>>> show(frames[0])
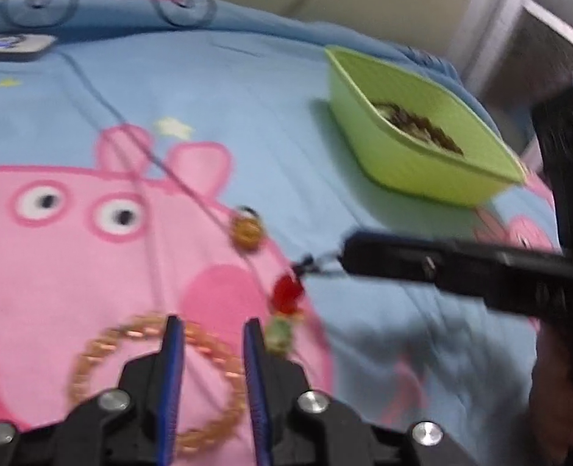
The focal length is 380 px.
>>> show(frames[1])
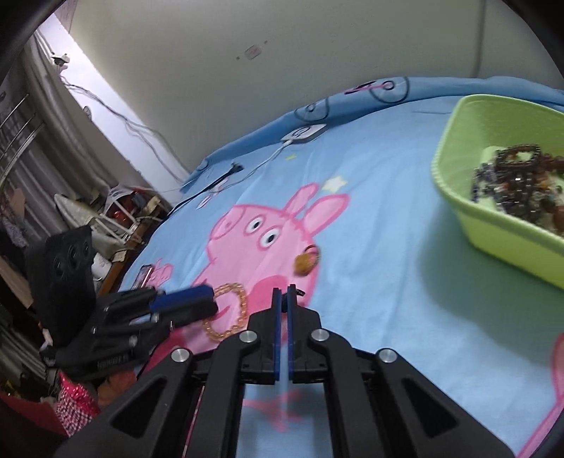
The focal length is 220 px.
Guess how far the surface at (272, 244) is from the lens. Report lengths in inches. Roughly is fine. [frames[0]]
8 inches
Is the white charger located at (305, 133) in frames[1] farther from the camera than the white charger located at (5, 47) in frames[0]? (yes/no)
yes
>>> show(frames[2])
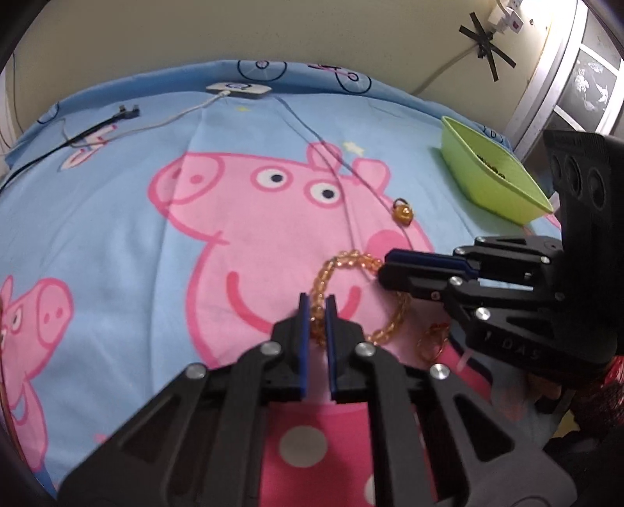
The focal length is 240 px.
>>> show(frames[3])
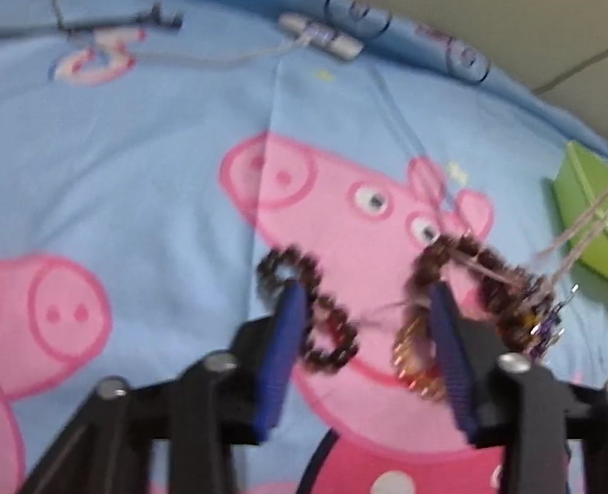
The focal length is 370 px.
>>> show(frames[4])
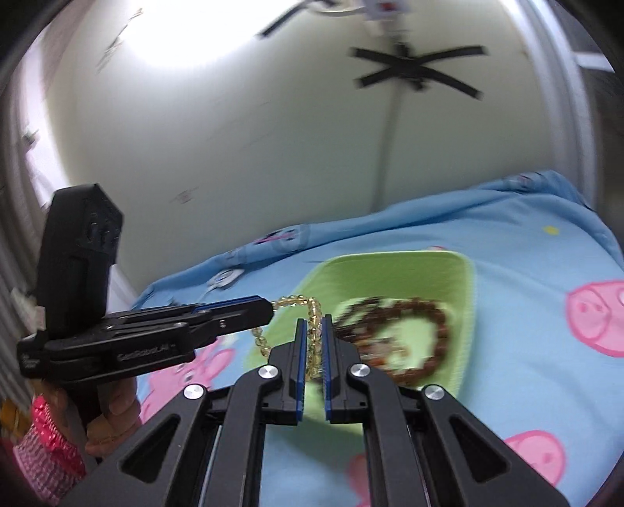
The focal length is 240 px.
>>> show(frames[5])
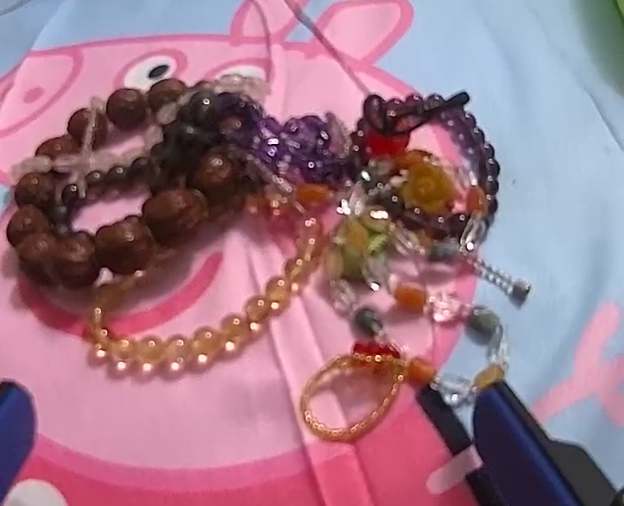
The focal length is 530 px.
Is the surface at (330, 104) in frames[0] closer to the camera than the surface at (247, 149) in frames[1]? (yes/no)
yes
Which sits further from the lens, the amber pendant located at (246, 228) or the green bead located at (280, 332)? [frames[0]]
the amber pendant
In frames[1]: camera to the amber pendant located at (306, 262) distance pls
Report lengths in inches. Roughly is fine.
7 inches
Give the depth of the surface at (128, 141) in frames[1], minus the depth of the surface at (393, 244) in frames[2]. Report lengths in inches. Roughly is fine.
17 inches
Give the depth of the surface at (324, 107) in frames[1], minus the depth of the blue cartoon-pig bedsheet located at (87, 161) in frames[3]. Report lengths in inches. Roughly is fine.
6 inches
